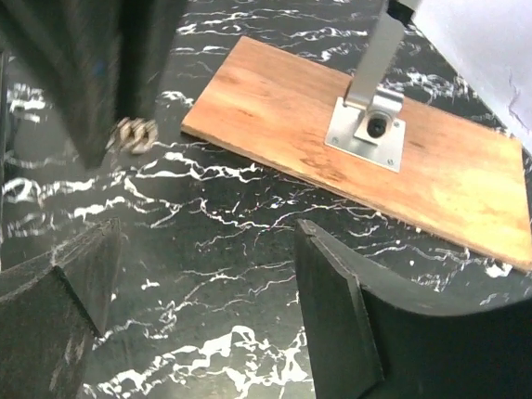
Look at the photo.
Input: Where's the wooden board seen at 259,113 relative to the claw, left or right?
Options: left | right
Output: right
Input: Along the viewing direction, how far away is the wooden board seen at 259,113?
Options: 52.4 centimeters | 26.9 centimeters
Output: 52.4 centimeters
